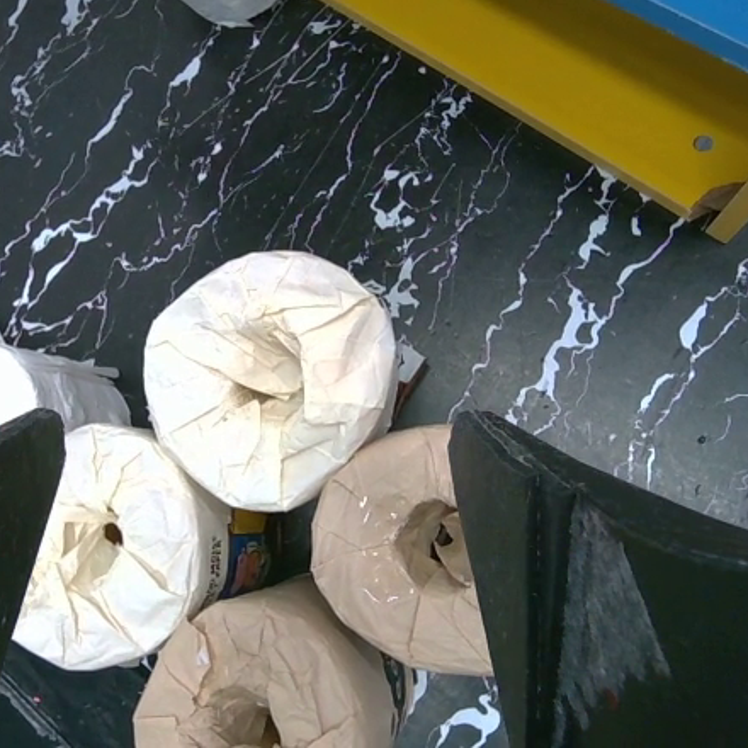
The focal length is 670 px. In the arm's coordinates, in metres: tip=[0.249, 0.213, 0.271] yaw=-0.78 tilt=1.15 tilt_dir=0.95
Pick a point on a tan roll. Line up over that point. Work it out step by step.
Tan roll: at (266, 670)
Going straight down, the gripper lands at: (371, 462)
Offset right in the image ≈ -0.046 m
Offset up in the image ≈ -0.084 m
Image right, in the arm's axes = (cos(yaw), sin(yaw)) = (cos(-0.78), sin(-0.78)) = (0.711, -0.703)
Image up, in the arm's axes = (-sin(yaw), cos(yaw)) = (0.703, 0.711)
Move = offset right × image right + offset up × image up = -0.046 × (0.711, -0.703) + (-0.084) × (0.703, 0.711) = (-0.092, -0.027) m
New position = tip + move = (0.249, 0.213) + (-0.092, -0.027) = (0.157, 0.186) m
Distance to move = √((-0.092)² + (-0.027)²) = 0.096 m
Lined up already (within 0.02 m)? 0.096 ≥ 0.02, so no
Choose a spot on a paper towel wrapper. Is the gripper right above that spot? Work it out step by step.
Paper towel wrapper: at (269, 364)
Going straight down, the gripper lands at: (371, 462)
Offset right in the image ≈ -0.048 m
Offset up in the image ≈ 0.046 m
Image right, in the arm's axes = (cos(yaw), sin(yaw)) = (cos(-0.78), sin(-0.78)) = (0.711, -0.703)
Image up, in the arm's axes = (-sin(yaw), cos(yaw)) = (0.703, 0.711)
Move = offset right × image right + offset up × image up = -0.048 × (0.711, -0.703) + 0.046 × (0.703, 0.711) = (-0.002, 0.066) m
New position = tip + move = (0.249, 0.213) + (-0.002, 0.066) = (0.247, 0.279) m
Distance to move = √((-0.002)² + 0.066²) = 0.066 m
Lined up (within 0.02 m)? 0.066 ≥ 0.02, so no
